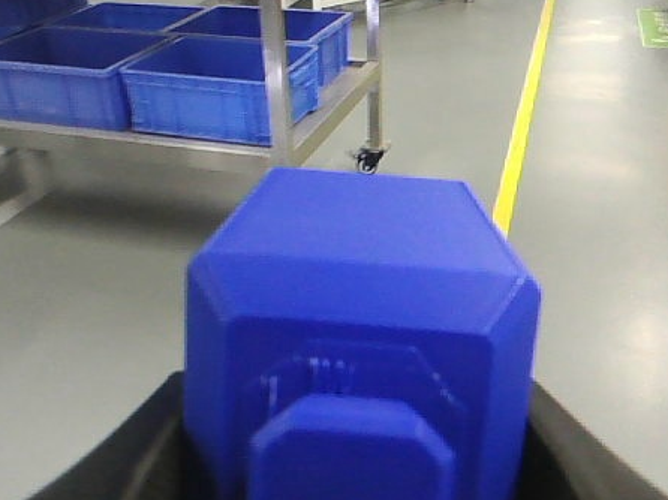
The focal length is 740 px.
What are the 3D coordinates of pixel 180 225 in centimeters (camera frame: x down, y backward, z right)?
(-7.5, -227.3, -46.4)

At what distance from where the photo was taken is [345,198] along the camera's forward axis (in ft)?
0.462

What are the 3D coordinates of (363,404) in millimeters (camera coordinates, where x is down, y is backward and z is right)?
(19, -91, 4)

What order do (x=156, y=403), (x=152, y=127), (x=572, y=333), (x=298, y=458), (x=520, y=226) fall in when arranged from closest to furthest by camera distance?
(x=298, y=458) < (x=156, y=403) < (x=572, y=333) < (x=152, y=127) < (x=520, y=226)

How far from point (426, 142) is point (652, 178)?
785 millimetres

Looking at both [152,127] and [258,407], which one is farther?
[152,127]

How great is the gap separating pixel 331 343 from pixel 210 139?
1.806 metres

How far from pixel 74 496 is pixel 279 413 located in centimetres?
2.5

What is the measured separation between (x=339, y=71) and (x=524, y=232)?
2.385 ft

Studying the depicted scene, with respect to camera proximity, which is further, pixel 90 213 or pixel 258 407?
pixel 90 213

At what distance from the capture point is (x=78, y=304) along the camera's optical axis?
1.946 m

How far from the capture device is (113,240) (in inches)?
87.10

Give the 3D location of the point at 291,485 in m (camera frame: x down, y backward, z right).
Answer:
(0.028, -0.090, -0.005)

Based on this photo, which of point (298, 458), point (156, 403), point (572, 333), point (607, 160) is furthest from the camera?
point (607, 160)

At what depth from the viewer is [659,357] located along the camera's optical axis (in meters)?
1.669

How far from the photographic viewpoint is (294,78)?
1.799m

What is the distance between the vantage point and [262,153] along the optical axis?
5.712 feet

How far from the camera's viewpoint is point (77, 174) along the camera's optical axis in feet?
8.564

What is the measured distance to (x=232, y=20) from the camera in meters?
2.285

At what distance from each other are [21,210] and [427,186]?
97.24 inches

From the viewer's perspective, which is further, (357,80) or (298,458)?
(357,80)

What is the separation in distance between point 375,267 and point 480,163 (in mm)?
2518

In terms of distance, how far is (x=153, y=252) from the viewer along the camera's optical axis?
2.145m
